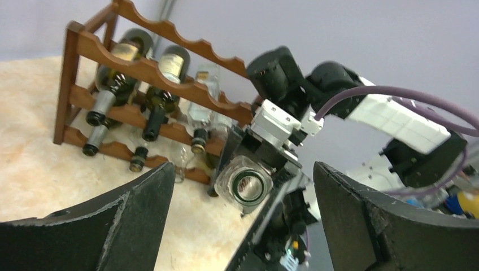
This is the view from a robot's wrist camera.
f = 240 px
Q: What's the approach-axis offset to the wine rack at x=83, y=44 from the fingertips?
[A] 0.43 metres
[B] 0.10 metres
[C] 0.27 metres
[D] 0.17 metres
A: C
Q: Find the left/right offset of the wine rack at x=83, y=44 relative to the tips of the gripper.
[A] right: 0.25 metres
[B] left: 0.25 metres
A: B
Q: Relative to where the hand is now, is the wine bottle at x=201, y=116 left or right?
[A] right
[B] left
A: B
